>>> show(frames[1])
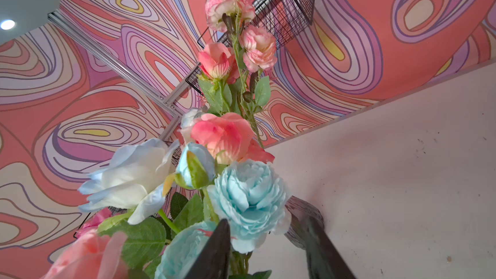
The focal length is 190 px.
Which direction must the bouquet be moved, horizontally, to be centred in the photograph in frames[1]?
right

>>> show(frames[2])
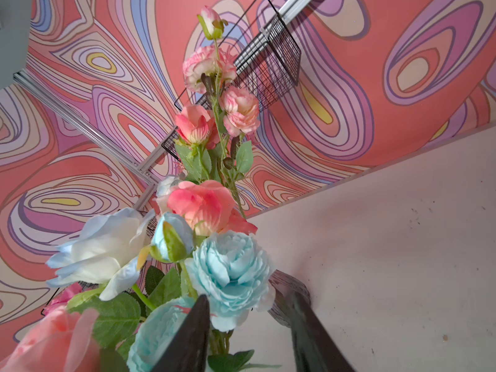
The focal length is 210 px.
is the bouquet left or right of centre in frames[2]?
left

